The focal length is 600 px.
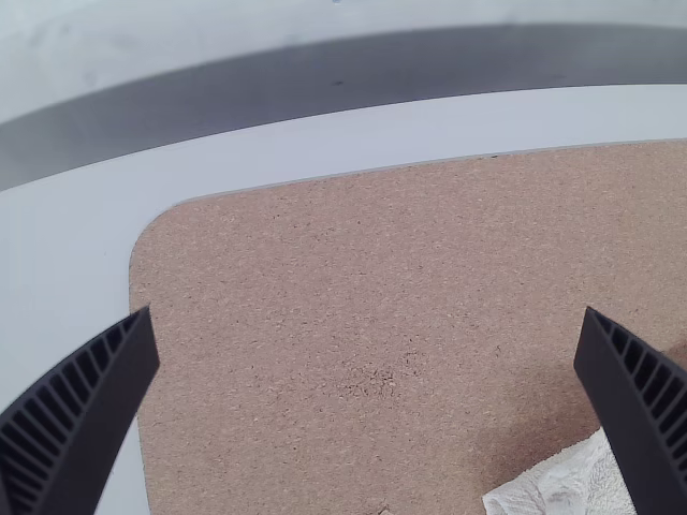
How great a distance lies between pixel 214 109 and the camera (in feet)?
2.307

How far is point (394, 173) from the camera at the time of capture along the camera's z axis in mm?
334

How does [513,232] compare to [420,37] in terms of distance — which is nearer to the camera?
[513,232]

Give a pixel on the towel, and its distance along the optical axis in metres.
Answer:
[575,481], 0.255 metres

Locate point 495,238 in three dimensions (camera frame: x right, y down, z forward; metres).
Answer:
(0.068, -0.016, 0.319)

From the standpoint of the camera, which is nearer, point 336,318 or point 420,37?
point 336,318

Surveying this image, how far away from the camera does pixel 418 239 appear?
31.8 cm

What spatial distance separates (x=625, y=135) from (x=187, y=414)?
1.030 feet

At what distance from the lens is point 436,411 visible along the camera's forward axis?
11.16 inches

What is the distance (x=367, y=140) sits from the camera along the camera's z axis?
344mm

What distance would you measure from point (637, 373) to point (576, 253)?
8.82 inches

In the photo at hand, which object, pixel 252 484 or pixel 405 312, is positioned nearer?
pixel 252 484

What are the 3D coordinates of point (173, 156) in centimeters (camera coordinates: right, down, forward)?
(-12.2, -6.9, 34.3)

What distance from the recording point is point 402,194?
0.329 metres

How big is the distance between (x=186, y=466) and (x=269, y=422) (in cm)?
5.1

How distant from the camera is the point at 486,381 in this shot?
0.289 meters

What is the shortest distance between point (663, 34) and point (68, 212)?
74.2 cm

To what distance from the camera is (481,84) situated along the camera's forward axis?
731 mm
